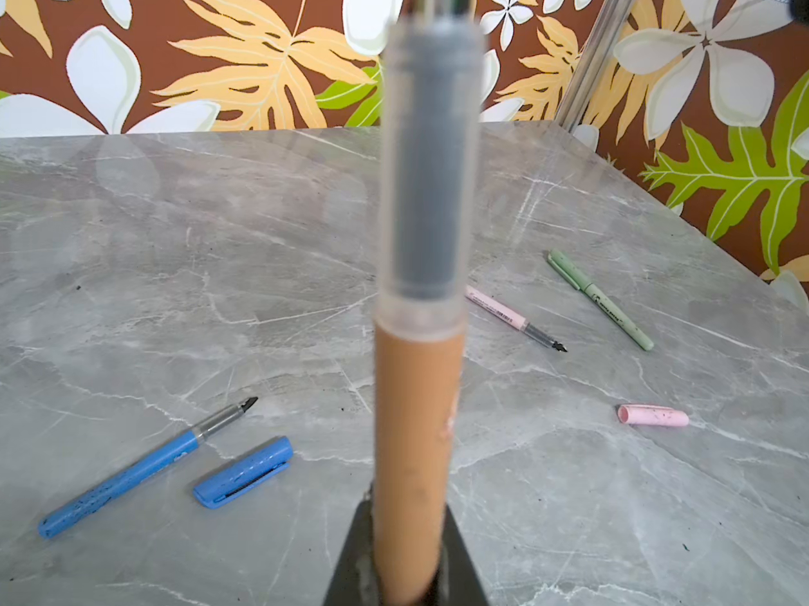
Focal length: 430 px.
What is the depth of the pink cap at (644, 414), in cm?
36.9
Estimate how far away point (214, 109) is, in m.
0.523
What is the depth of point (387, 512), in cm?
6.4
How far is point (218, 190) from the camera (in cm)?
45.4
